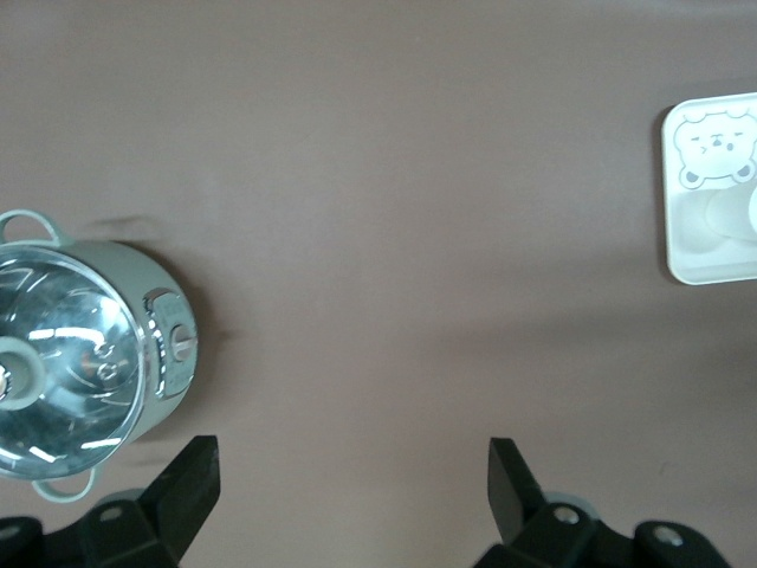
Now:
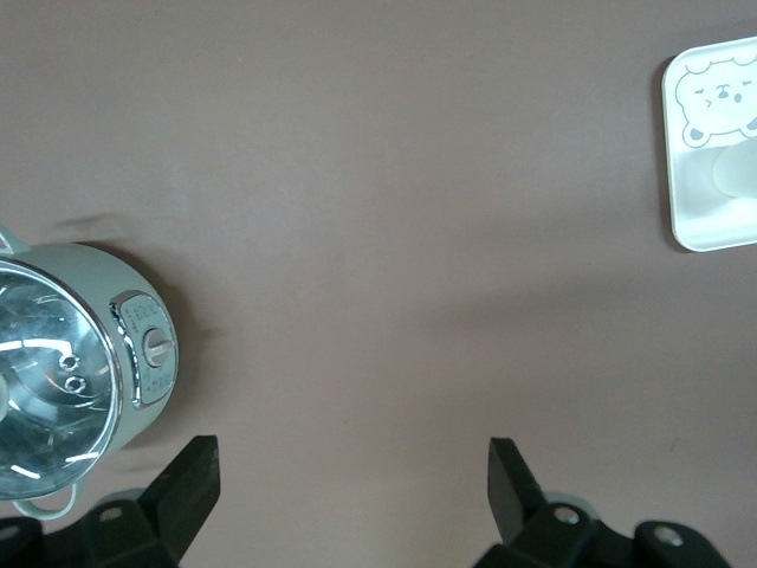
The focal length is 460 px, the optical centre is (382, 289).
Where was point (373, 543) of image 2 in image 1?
[370, 549]
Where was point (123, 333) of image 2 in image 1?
[154, 326]
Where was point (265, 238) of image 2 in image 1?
[288, 248]
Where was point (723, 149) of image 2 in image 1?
[716, 192]
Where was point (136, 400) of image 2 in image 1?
[159, 391]
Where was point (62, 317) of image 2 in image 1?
[94, 309]
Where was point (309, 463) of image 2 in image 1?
[313, 466]
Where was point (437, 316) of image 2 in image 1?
[445, 331]
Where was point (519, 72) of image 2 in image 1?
[533, 111]
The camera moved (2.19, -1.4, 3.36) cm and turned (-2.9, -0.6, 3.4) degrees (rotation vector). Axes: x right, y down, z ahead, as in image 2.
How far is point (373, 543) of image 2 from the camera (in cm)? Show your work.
Match in image 1: (370, 549)
Lens distortion: small
With the camera's turn undone = (370, 549) rotated by (2.9, 0.6, -3.4) degrees = (389, 519)
Shift in y = 519 - 543 = -24 px
Pixels from centre = 519 - 289 = 230 px
Depth = (focal length * move down - pixels from centre * move ahead) / shift = (460 * (-1.4) - 230 * 3.36) / (-24) = (-644 - 772.8) / (-24) = -1416.8 / (-24) = 59.0 cm
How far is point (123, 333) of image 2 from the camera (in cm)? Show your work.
Match in image 1: (154, 326)
Lens distortion: small
With the camera's turn undone = (154, 326) rotated by (2.9, 0.6, -3.4) degrees = (163, 316)
Shift in x = 163 - 123 = 40 px
Pixels from centre = 163 - 382 = -219 px
Depth = (focal length * move right - pixels from centre * move ahead) / shift = (460 * 2.19 - (-219) * 3.36) / 40 = (1007.4 - (-735.84)) / 40 = 1743.24 / 40 = 43.6 cm
